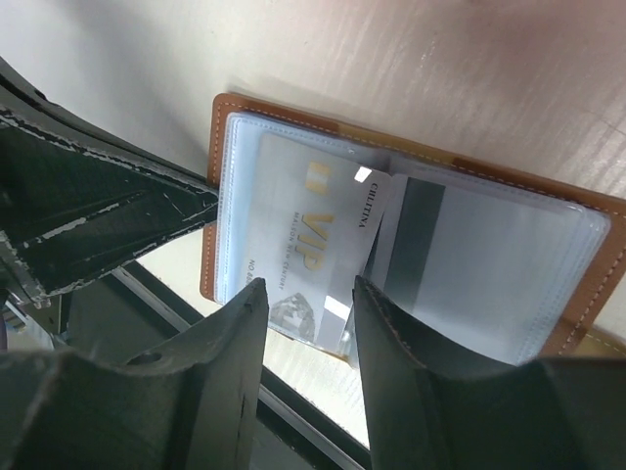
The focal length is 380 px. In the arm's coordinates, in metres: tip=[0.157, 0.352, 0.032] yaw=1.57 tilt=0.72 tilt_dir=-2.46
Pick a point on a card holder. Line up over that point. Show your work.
Card holder: at (599, 264)
Where the gripper would land: (322, 275)
Gap right in the picture ~ 0.092 m
Gap up in the picture ~ 0.019 m
Picture right, in the arm's axes = (cos(yaw), sin(yaw)) = (cos(1.57), sin(1.57)) = (0.001, 1.000)
Picture up, in the arm's axes = (-sin(yaw), cos(yaw)) = (-1.000, 0.001)
Move = gap right * picture right + gap up * picture up = 0.092 * (0.001, 1.000) + 0.019 * (-1.000, 0.001) = (-0.019, 0.092) m
Target = tip + move = (0.157, 0.352) + (-0.019, 0.092) = (0.138, 0.444) m
Distance to move = sqrt((-0.019)**2 + 0.092**2) = 0.094 m
Lined up before the move (within 0.02 m)? 0.094 >= 0.02, so no
